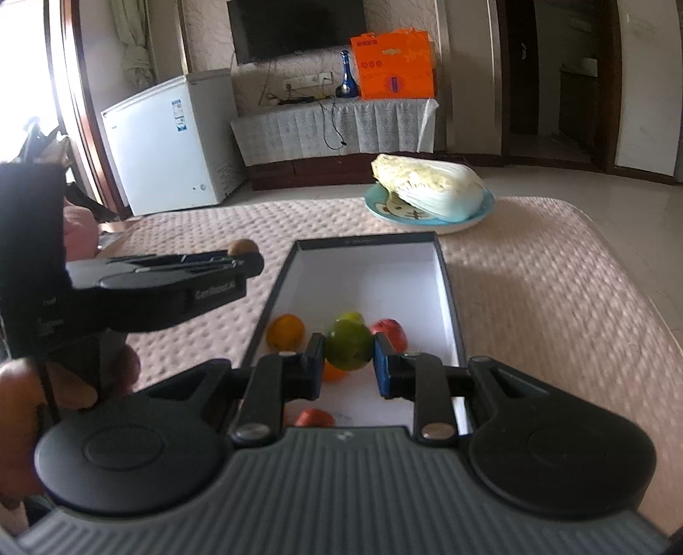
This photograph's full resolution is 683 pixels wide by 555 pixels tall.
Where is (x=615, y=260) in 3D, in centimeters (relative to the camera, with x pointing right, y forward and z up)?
(37.3, 32.2, 0.3)

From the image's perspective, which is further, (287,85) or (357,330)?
(287,85)

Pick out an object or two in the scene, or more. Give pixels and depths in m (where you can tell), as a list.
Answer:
- red fruit [387,331]
- green fruit [348,346]: 0.130 m

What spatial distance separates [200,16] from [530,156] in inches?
106.65

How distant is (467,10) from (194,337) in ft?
7.125

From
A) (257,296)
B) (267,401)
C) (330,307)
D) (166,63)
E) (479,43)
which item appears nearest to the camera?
(267,401)

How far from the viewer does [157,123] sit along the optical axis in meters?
1.545

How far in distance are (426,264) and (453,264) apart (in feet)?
0.115

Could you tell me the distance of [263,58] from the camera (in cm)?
176.7

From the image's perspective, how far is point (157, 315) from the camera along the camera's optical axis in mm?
115

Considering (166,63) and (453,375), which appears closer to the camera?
(453,375)

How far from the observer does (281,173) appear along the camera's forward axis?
1886 millimetres

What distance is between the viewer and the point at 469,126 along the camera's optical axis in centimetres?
183.4

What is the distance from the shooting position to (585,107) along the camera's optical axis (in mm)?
1964

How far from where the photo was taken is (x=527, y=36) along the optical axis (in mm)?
2131

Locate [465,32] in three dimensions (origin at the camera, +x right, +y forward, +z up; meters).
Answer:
(0.741, 1.483, 1.432)

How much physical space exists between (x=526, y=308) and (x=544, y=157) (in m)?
2.304

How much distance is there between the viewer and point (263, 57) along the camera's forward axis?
1.762 meters
